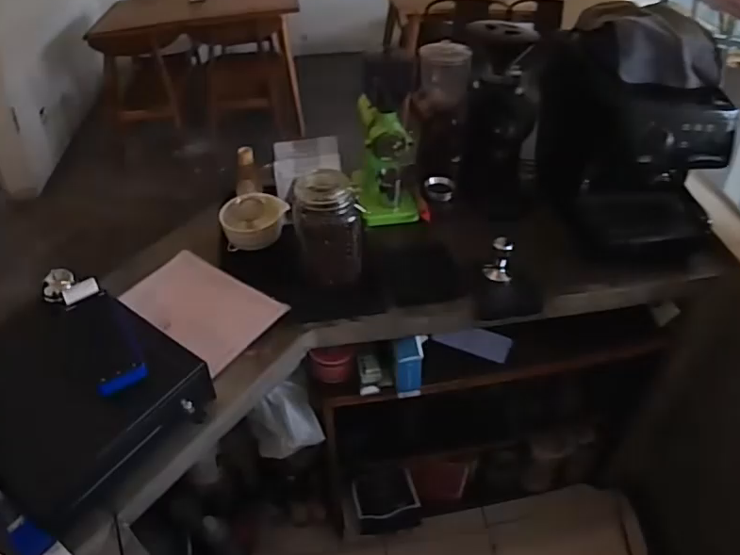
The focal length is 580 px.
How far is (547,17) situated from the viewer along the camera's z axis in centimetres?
265.5

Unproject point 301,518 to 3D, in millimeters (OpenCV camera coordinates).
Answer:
(-176, 625, 1401)

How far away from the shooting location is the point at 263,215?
43.25 inches

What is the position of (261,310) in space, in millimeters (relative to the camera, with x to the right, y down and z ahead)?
(-182, 55, 958)

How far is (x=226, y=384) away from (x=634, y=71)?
0.861m

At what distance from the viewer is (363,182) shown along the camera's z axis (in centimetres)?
120.5

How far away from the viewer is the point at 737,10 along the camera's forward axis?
1.041 metres

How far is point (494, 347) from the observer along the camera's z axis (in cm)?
113.1

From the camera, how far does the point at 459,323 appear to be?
39.22 inches

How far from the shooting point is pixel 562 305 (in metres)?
1.029

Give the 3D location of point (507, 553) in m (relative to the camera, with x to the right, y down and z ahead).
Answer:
(0.367, 0.745, 1.399)

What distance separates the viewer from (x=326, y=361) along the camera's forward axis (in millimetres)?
1053

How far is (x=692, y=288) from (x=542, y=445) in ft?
1.950

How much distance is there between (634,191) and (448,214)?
0.387m

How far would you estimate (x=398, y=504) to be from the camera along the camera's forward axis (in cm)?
137.2

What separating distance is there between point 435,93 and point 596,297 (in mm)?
514
